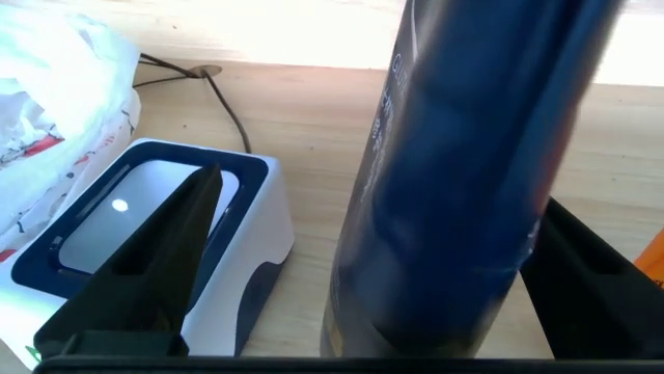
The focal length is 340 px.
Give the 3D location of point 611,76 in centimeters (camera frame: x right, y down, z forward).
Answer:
(31.8, -12.7, 38.5)

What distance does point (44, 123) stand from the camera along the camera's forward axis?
33.3cm

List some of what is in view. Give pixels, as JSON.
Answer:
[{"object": "upright blue pouch", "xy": [468, 156]}]

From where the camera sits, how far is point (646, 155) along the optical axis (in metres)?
0.292

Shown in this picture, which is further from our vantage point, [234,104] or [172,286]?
[234,104]

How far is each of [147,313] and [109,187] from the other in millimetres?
126

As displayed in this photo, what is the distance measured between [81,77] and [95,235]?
9.47 inches

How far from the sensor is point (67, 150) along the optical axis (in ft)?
0.786

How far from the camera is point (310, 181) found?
0.279m

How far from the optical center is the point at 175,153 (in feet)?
0.613

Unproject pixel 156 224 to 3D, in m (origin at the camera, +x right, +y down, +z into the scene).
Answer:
(-0.044, 0.009, 0.086)

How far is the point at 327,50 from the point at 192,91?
177 millimetres

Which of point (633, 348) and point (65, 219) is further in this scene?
point (65, 219)

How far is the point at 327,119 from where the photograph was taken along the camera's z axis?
0.351 m

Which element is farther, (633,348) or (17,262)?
(17,262)

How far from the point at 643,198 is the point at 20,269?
381mm

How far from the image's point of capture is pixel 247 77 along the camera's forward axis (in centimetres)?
43.6

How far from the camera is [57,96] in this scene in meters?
0.327
